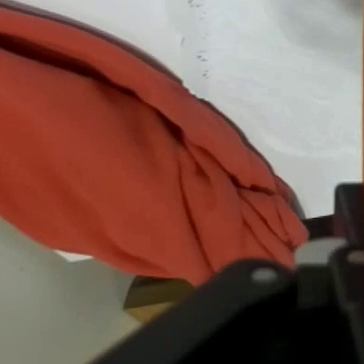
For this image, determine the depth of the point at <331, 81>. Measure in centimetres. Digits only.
44
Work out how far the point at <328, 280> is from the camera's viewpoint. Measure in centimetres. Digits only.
12
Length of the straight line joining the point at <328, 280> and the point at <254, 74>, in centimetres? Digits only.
34
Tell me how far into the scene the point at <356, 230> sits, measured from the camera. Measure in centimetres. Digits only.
14
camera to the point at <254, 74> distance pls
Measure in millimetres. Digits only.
452
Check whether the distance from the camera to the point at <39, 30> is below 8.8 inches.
no
